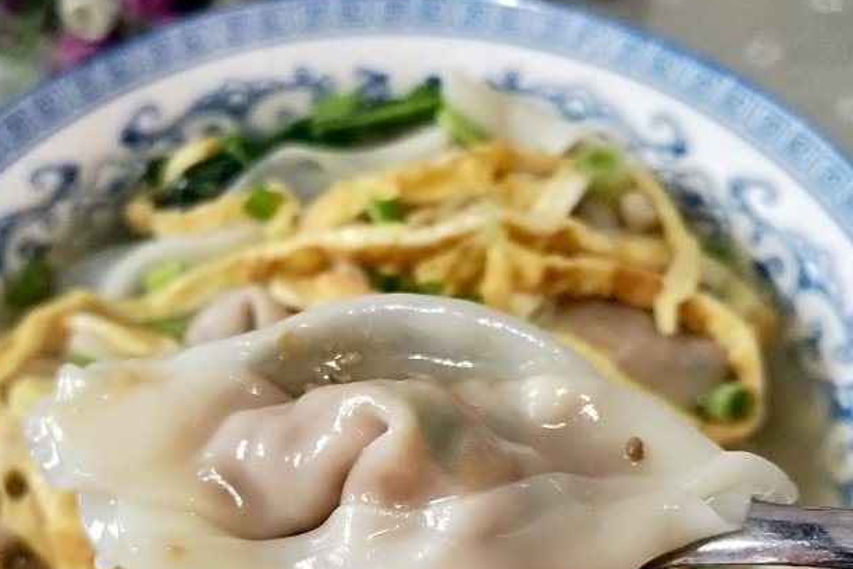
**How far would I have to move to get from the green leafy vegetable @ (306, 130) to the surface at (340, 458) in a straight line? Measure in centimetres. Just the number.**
13.2

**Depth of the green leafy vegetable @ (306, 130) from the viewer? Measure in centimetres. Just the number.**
38.7

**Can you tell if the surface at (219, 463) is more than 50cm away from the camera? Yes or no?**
no

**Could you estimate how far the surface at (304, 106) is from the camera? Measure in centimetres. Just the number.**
38.9

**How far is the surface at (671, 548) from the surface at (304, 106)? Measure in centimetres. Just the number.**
15.9

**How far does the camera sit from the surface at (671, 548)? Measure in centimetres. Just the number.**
27.2

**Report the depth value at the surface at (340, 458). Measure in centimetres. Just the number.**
27.6

